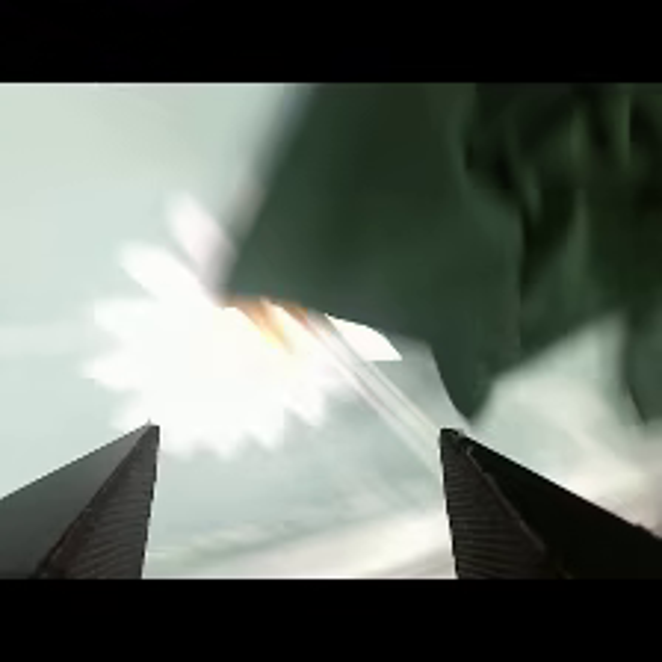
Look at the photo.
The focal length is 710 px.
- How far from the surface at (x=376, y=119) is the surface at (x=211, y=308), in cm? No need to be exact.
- around 8 cm
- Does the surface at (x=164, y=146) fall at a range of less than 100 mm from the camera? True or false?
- false
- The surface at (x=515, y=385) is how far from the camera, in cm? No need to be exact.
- around 35 cm
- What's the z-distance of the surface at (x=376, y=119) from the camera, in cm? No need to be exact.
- around 22 cm
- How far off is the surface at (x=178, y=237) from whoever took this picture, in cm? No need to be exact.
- around 21 cm
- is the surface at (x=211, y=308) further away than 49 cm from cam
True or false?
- false
